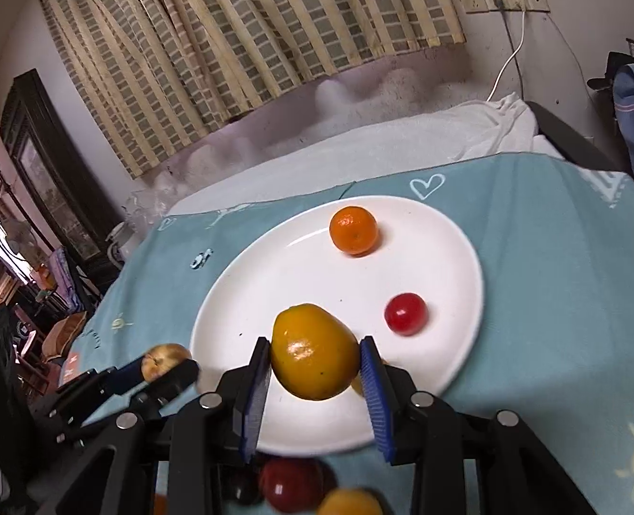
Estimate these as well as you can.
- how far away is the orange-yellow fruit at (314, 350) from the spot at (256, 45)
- Somewhere around 92.7cm.
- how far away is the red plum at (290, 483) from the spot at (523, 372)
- Somewhere around 15.5cm.
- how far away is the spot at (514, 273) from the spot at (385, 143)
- Somewhere around 34.0cm.
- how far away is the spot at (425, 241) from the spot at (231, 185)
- Somewhere around 50.5cm.
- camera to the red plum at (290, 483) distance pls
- It's about 12.9cm away.
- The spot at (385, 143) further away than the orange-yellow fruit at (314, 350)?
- yes
